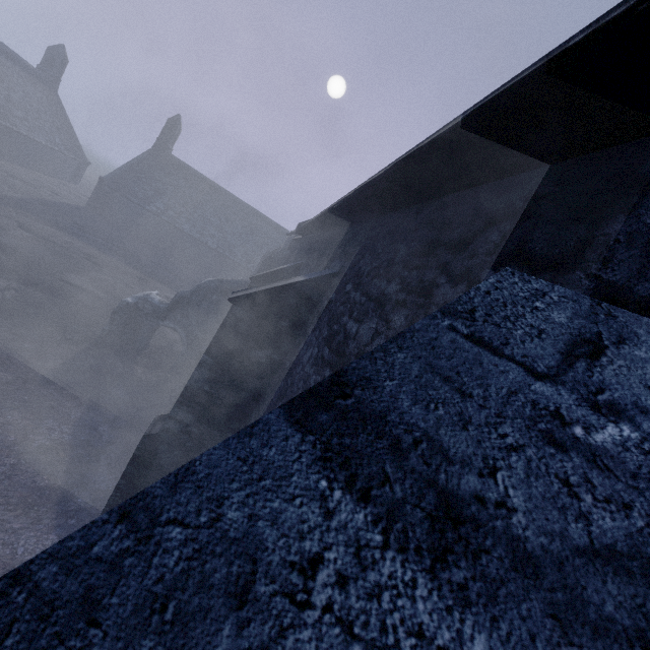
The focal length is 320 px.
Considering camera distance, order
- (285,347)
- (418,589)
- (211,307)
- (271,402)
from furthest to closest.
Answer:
(211,307)
(285,347)
(271,402)
(418,589)

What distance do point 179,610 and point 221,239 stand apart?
1472 inches

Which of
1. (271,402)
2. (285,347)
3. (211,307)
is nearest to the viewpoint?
(271,402)

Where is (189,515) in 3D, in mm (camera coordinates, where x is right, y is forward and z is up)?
(-204, 489, -287)

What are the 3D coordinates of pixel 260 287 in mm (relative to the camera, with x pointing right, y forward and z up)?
(-993, 5004, 571)

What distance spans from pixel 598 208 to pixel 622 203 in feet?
0.29

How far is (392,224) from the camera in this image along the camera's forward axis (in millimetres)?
3729

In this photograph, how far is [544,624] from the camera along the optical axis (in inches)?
15.1

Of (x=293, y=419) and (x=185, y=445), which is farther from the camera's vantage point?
(x=185, y=445)

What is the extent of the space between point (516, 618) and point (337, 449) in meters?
0.30

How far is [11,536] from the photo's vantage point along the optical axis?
4898 mm

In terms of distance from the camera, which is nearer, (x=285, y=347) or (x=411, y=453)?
(x=411, y=453)

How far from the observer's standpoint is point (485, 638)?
0.38 m

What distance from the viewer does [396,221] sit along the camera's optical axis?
3656 millimetres

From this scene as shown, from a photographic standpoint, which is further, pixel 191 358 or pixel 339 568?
pixel 191 358

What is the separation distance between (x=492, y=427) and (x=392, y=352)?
0.25 metres

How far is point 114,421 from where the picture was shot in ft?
26.8

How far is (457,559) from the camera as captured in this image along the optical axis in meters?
0.44

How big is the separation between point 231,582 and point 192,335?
42.3 ft

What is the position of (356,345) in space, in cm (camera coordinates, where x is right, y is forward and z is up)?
(28, 287, -18)

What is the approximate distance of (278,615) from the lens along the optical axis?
40 cm

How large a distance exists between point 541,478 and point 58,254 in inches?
834

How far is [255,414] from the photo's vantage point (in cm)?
486
